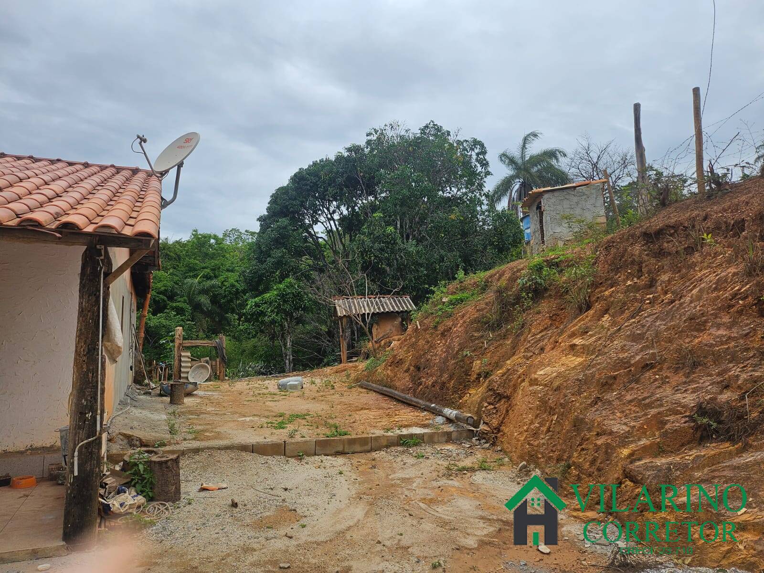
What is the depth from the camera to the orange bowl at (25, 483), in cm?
518.0
